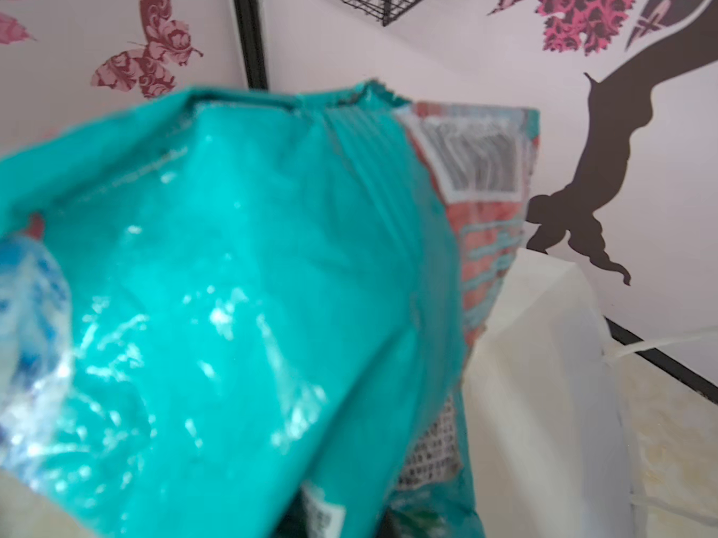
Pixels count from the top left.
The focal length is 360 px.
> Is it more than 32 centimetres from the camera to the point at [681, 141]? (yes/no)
Yes.
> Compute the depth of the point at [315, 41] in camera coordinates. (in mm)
Approximately 595 millimetres.
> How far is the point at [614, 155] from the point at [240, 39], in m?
Somewhere around 0.62 metres.
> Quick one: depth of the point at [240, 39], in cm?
It's about 65 centimetres away.
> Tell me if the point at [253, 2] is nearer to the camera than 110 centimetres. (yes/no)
Yes.
